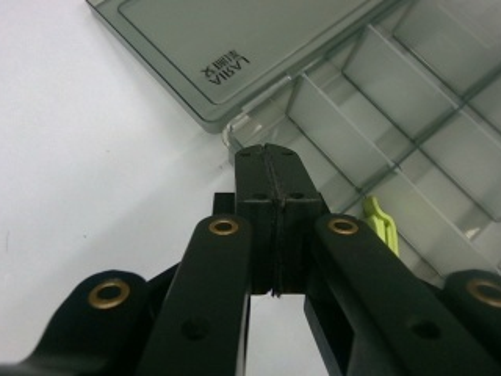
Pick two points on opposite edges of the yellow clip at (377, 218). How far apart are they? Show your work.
True size ≈ 2.7 cm
Edges: (364, 201), (396, 242)
Size in pixels = √((396 − 364)² + (242 − 201)²) = 52 px
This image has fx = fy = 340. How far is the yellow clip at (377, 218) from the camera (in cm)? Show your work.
Depth = focal length × true size / size in pixels = 340 × 2.7 / 52 = 17.7 cm
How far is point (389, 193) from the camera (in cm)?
17.2
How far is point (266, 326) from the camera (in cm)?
17.2
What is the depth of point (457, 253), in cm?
15.8
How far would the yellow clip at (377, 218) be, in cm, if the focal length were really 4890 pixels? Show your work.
Depth = focal length × true size / size in pixels = 4890 × 2.7 / 52 = 253.9 cm
